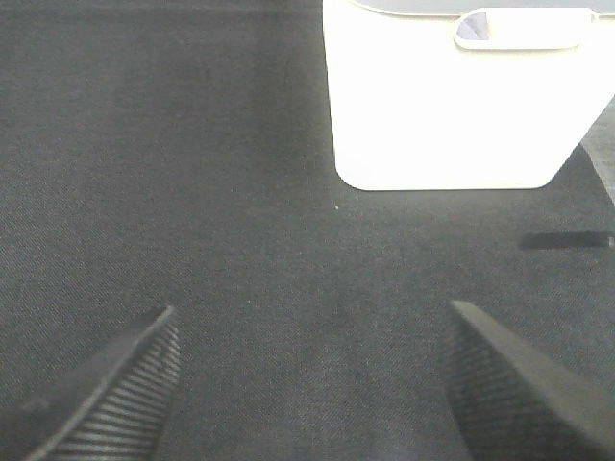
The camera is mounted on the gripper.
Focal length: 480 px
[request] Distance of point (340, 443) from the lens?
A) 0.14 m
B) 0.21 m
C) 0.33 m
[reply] C) 0.33 m
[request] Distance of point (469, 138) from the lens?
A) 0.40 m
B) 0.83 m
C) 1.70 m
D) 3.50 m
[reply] A) 0.40 m
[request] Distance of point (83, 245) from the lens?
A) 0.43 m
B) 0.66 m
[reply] A) 0.43 m
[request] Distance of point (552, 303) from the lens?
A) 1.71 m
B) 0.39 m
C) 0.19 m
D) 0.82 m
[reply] B) 0.39 m
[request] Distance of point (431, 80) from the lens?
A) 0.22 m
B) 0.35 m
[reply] B) 0.35 m
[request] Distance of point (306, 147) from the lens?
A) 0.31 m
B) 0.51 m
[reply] B) 0.51 m
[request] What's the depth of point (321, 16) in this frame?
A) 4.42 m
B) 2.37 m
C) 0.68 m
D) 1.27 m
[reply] C) 0.68 m
